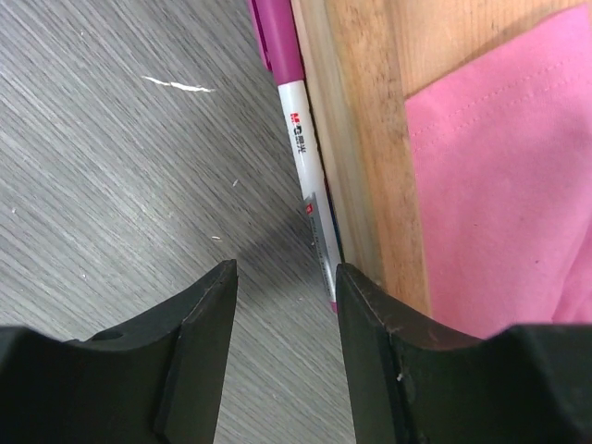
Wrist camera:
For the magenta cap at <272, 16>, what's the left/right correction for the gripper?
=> Left by 0.004 m
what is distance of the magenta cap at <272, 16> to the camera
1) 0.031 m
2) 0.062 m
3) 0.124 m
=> 3) 0.124 m
